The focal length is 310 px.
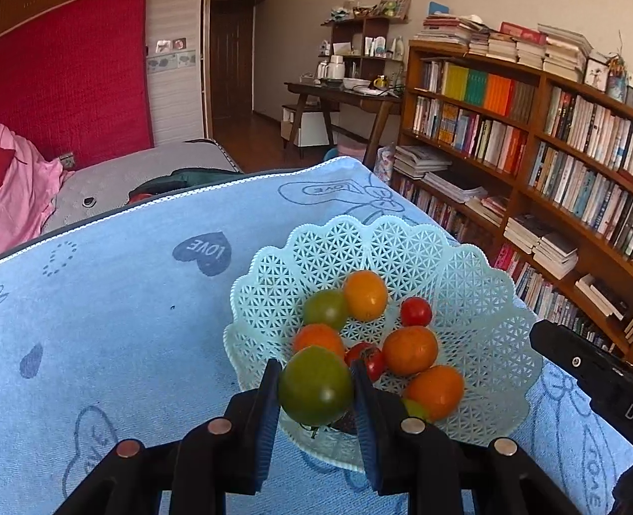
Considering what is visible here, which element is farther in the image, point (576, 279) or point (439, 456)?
point (576, 279)

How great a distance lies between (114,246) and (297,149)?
9.163ft

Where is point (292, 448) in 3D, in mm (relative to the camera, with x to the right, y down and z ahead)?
(-15, 119, 167)

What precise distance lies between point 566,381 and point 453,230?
4.804 ft

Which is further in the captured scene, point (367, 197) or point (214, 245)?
point (367, 197)

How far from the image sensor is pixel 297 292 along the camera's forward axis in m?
0.249

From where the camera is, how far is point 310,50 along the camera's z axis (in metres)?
2.806

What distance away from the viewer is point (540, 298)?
1.123m

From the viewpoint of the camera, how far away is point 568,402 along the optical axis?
0.184 m

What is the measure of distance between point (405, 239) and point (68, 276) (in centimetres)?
36.4

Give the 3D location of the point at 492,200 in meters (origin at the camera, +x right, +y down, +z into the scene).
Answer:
(0.852, -0.299, 1.317)

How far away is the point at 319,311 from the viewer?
0.220 m

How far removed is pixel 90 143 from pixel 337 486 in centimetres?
308.5

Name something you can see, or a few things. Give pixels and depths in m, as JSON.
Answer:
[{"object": "tabletop", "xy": [119, 319], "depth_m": 0.233}, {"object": "green tomato", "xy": [315, 385], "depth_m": 0.098}, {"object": "pale green basket", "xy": [485, 284], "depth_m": 0.230}]

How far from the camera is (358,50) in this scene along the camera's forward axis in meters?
1.975

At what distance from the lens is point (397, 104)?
5.248ft

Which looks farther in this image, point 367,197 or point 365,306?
point 367,197

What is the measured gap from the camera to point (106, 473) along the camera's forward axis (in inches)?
1.88
